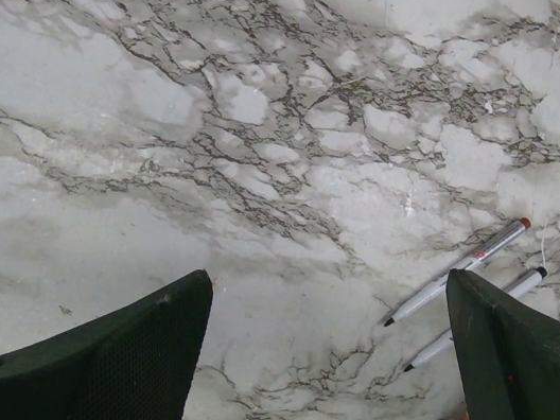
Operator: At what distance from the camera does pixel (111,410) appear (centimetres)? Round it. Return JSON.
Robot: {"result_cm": 9}
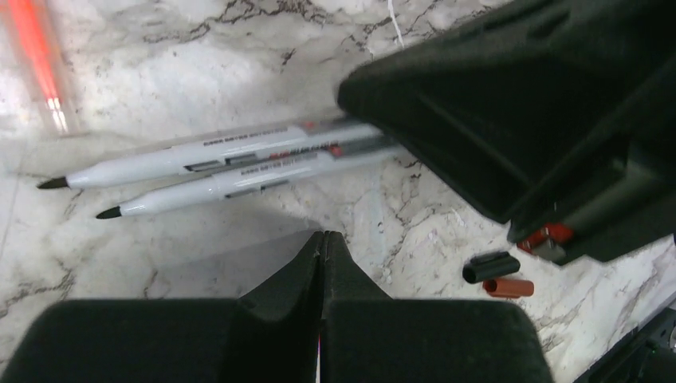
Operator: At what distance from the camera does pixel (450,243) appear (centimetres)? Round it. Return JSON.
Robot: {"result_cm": 20}
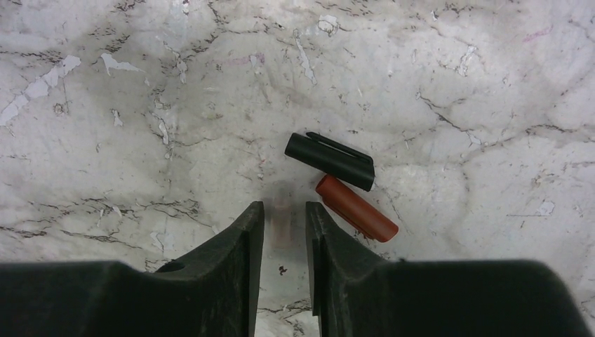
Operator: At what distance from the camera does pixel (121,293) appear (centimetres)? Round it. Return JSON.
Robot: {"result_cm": 4}
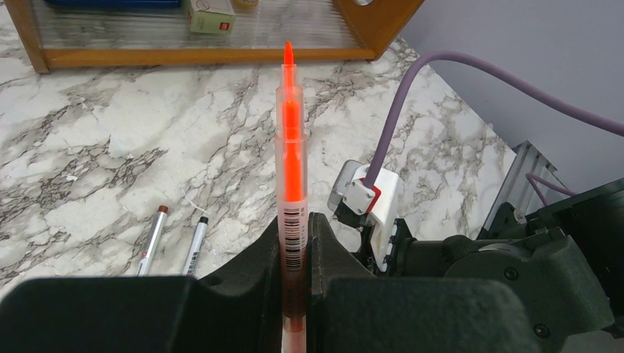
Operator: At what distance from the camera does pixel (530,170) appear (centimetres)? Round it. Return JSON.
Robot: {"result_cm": 66}
